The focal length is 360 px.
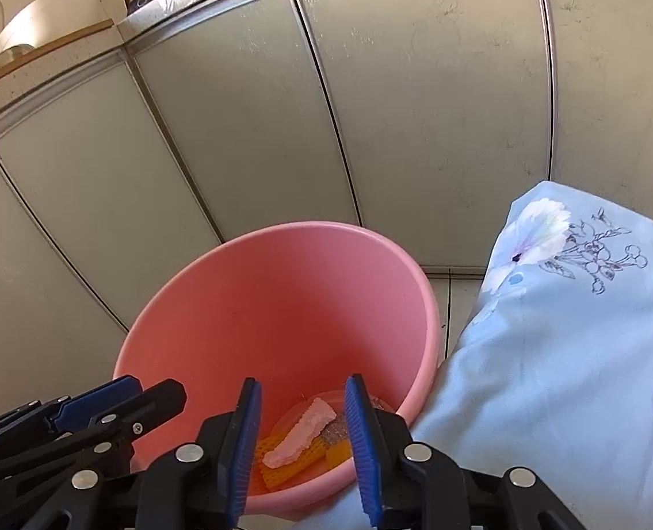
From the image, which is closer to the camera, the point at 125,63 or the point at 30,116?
the point at 30,116

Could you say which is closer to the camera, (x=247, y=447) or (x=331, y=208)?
(x=247, y=447)

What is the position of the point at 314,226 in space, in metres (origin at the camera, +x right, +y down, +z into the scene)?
(-0.009, -0.031, 0.283)

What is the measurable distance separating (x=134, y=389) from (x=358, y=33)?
22.64 inches

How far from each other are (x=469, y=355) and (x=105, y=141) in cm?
69.1

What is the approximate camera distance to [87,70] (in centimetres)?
48.7

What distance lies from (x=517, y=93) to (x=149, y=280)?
78.5 centimetres

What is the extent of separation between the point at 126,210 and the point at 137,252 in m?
0.090

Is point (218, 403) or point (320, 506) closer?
point (320, 506)

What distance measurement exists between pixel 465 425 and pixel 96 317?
2.057 ft

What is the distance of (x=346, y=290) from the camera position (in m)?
0.299

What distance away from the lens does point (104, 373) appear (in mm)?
548

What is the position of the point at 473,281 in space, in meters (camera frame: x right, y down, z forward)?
(0.344, 0.034, 0.780)

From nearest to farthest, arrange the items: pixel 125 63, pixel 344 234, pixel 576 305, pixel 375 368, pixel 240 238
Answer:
pixel 576 305, pixel 344 234, pixel 240 238, pixel 375 368, pixel 125 63

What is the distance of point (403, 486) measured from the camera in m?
0.069

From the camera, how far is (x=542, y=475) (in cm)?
11.9

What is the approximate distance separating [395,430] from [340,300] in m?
0.222

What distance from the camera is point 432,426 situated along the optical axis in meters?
0.147

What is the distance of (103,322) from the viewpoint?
558mm

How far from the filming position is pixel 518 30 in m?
0.404

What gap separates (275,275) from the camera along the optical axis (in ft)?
1.024

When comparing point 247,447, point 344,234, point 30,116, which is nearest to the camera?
point 247,447

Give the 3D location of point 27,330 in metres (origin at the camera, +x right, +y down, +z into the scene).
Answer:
(-0.472, 0.093, 0.406)
